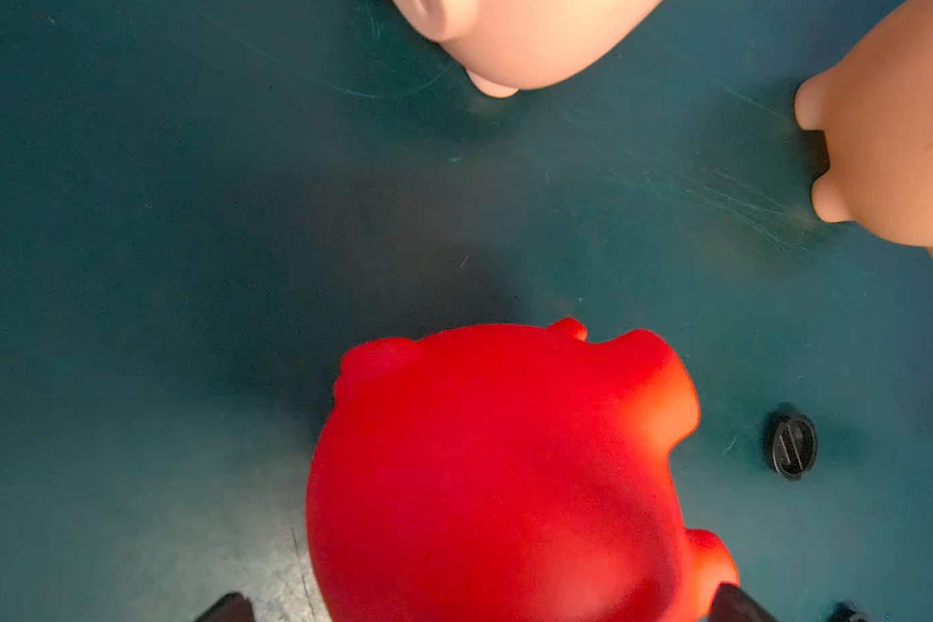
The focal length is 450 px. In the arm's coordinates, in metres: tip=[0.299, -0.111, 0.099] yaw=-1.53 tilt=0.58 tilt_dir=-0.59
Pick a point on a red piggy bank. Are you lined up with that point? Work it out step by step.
Red piggy bank: pixel (501, 498)
Going straight down, the gripper lands at: (477, 576)
Offset right in the picture ≈ 0.004 m
Offset up in the picture ≈ 0.017 m
Picture right, in the arm's axes = (cos(yaw), sin(yaw)) = (cos(-1.53), sin(-1.53)) = (0.041, -0.999)
Picture up, in the arm's axes = (-sin(yaw), cos(yaw)) = (0.999, 0.041)
Move = offset right * picture right + offset up * picture up = 0.004 * (0.041, -0.999) + 0.017 * (0.999, 0.041) = (0.017, -0.003) m
New position = tip + move = (0.299, -0.111) + (0.017, -0.003) = (0.316, -0.114) m
Distance to move = sqrt(0.017^2 + (-0.003)^2) = 0.017 m
Lined up (within 0.02 m)? 0.017 < 0.02, so yes
